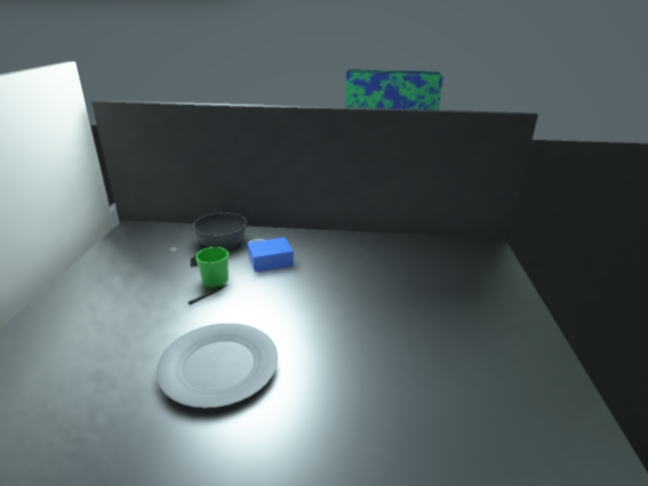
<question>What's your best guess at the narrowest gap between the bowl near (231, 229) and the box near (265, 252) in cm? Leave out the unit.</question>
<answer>4.2</answer>
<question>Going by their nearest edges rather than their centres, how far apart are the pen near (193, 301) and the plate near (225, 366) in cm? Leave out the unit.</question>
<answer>9.9</answer>
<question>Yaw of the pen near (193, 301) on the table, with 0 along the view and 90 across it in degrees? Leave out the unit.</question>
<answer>42</answer>
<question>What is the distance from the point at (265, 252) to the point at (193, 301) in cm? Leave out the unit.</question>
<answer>21.3</answer>
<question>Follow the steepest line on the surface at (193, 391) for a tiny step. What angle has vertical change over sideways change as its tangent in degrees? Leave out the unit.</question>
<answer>16</answer>
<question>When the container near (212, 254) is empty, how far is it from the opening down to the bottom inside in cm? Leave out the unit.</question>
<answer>6.5</answer>
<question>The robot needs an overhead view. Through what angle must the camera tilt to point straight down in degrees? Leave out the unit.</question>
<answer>62</answer>
